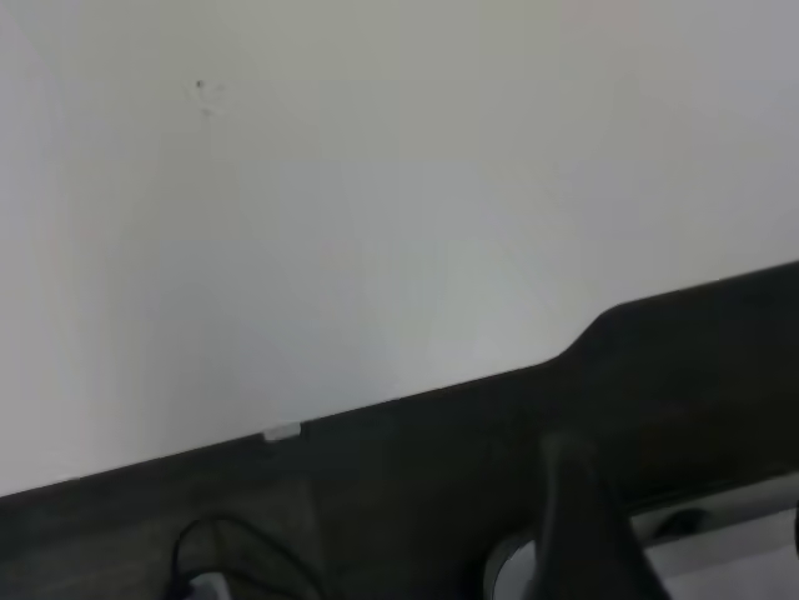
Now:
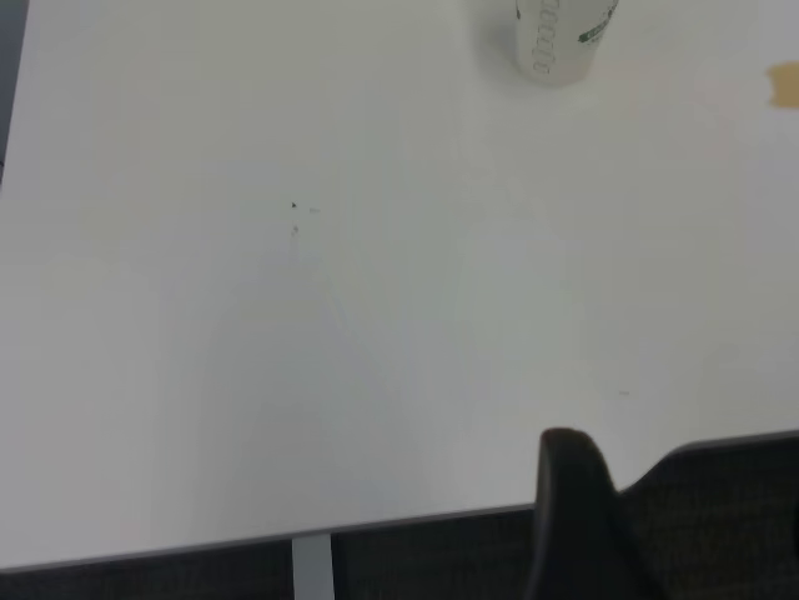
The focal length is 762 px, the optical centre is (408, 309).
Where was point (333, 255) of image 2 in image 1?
[252, 141]
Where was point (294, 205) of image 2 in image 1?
[199, 83]
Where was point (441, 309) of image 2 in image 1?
[373, 191]
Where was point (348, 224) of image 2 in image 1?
[262, 102]
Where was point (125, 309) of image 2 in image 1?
[40, 226]
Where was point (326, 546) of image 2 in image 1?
hidden
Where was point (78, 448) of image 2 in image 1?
[30, 378]
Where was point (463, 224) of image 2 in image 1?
[386, 90]
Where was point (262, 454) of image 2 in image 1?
[217, 362]
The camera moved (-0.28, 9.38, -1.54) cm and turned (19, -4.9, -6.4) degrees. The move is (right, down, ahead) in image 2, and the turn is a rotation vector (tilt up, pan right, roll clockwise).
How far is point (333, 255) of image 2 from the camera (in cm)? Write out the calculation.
In image 1: (252, 141)
Lens distortion: small
Corrected for the turn = (252, 141) rotated by (-19, 4.9, 6.4) degrees = (327, 385)
Parallax in y = 385 - 255 = 130 px
Pixels from centre = 385 - 309 = 76 px
Depth = (focal length * move down - pixels from centre * move ahead) / parallax = (762 * 9.38 - 76 * (-1.54)) / 130 = (7147.56 - (-117.04)) / 130 = 7264.6 / 130 = 55.9 cm
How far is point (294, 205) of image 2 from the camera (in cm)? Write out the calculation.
In image 1: (199, 83)
Lens distortion: small
Corrected for the turn = (199, 83) rotated by (-19, 4.9, 6.4) degrees = (287, 327)
Parallax in y = 327 - 205 = 122 px
Pixels from centre = 327 - 309 = 18 px
Depth = (focal length * move down - pixels from centre * move ahead) / parallax = (762 * 9.38 - 18 * (-1.54)) / 122 = (7147.56 - (-27.72)) / 122 = 7175.28 / 122 = 58.8 cm
